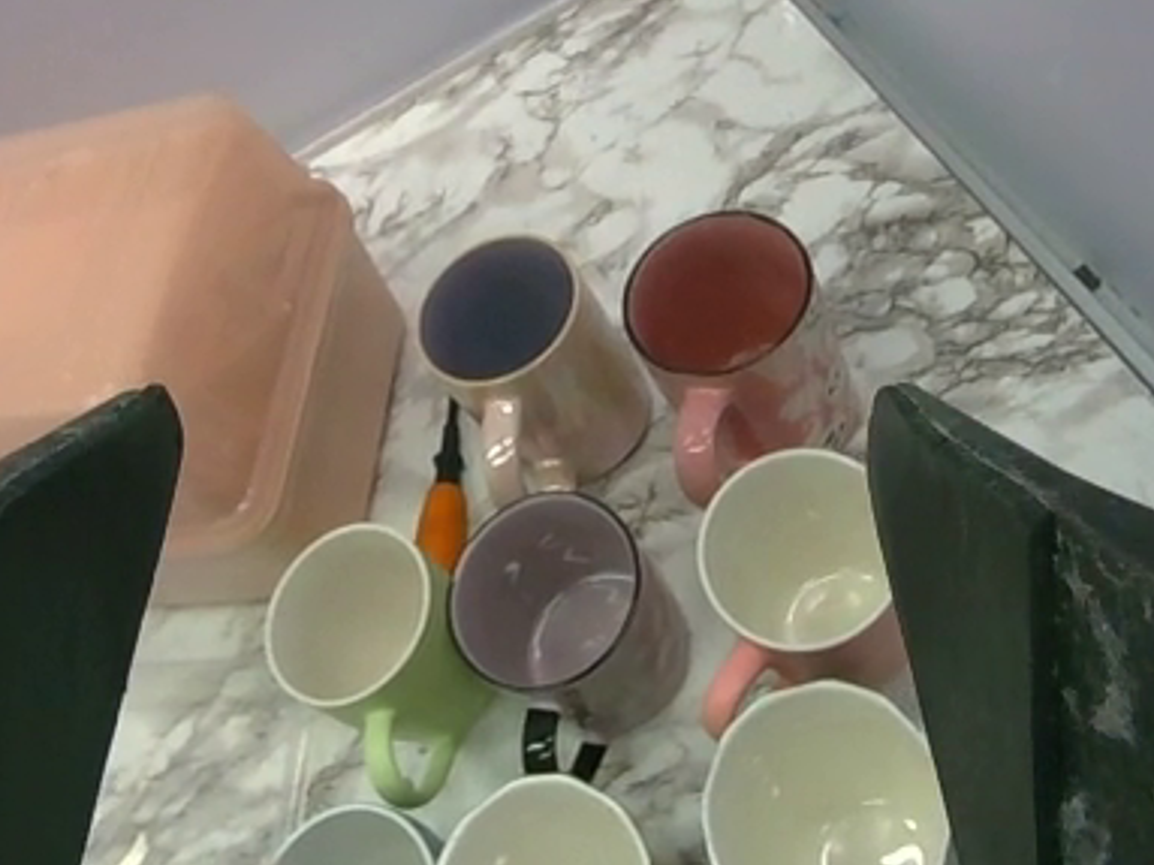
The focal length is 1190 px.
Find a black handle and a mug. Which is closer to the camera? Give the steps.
Black handle: pixel (540, 724), depth ≈ 48.0 cm
Mug: pixel (360, 649), depth ≈ 54.0 cm
Comparison: 48.0 < 54.0
Answer: black handle
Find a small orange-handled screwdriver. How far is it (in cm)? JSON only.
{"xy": [441, 519], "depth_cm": 62.0}
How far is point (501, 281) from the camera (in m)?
0.58
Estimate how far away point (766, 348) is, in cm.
51.6
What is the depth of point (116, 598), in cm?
12.9
